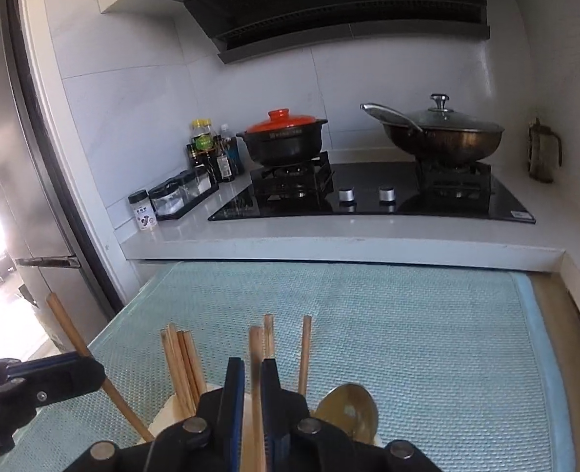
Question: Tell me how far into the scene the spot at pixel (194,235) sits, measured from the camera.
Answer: 25.8 inches

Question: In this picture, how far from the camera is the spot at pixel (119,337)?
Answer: 17.9 inches

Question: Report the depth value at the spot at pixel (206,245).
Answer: 24.5 inches

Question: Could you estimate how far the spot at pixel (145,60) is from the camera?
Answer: 31.5 inches

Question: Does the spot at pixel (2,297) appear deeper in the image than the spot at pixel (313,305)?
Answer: yes

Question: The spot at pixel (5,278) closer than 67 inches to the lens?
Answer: no

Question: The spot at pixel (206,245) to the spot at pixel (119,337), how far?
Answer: 10.4 inches

